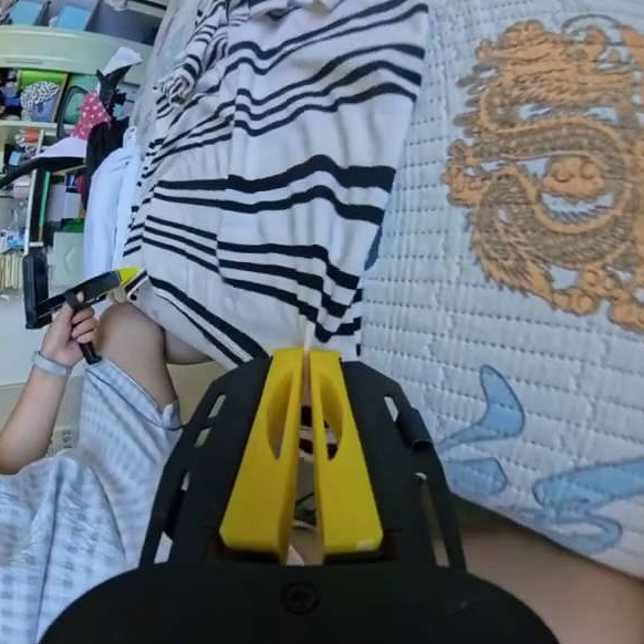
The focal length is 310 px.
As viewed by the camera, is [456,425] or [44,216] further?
[44,216]

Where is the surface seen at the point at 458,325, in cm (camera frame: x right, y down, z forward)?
(6.6, 0.1, 14.3)

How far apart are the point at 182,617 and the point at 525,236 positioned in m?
0.17

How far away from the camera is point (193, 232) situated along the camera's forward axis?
330mm

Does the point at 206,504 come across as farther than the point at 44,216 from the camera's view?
No

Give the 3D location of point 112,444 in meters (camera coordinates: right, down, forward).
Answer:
(-0.299, 0.167, 0.356)

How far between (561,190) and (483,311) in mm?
67

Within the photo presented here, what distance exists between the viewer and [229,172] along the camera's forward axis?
275mm

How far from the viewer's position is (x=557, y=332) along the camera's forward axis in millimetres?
111

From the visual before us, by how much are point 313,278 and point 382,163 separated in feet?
0.28

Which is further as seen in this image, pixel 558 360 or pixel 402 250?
pixel 402 250

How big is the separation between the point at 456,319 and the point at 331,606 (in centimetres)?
13.3

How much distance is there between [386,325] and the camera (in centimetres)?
17.2

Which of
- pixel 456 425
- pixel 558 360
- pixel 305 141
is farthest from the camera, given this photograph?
pixel 305 141

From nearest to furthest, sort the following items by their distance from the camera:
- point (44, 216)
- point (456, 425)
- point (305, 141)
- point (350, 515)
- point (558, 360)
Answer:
point (350, 515) < point (558, 360) < point (456, 425) < point (305, 141) < point (44, 216)

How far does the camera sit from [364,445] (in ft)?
0.25

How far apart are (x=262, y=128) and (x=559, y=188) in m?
0.23

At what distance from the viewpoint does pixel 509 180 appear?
12.5 centimetres

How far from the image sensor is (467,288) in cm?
14.0

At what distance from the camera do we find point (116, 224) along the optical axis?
1.626ft

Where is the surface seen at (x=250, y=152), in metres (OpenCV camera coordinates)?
(-0.061, -0.152, 0.253)

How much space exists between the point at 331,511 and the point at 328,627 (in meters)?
0.03

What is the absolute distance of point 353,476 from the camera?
2.67 inches
